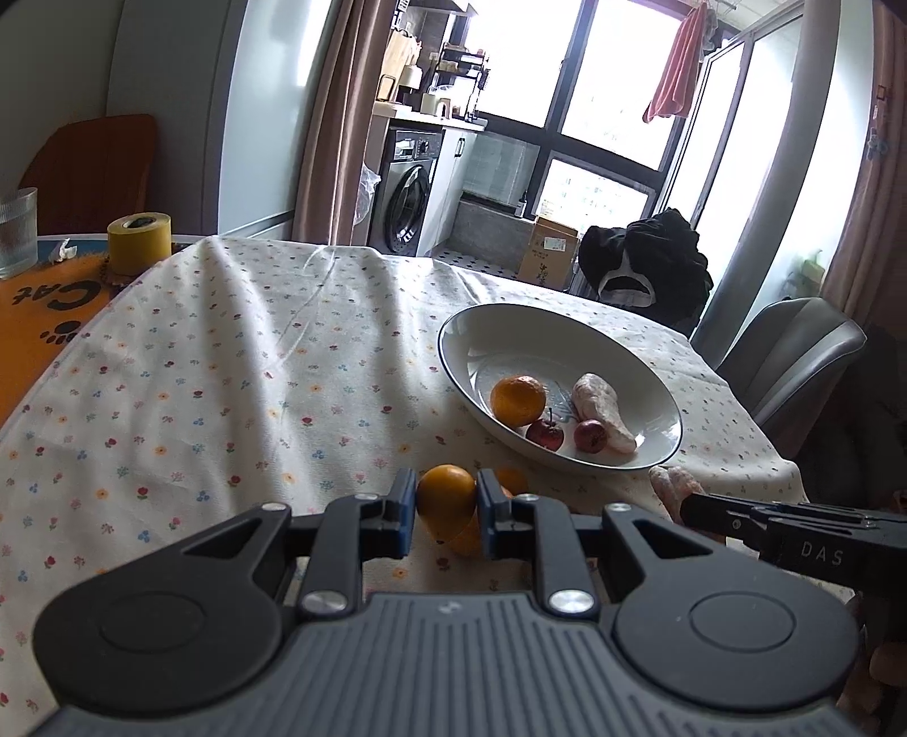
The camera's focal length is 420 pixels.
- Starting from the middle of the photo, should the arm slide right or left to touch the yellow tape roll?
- left
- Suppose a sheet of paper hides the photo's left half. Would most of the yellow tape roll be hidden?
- yes
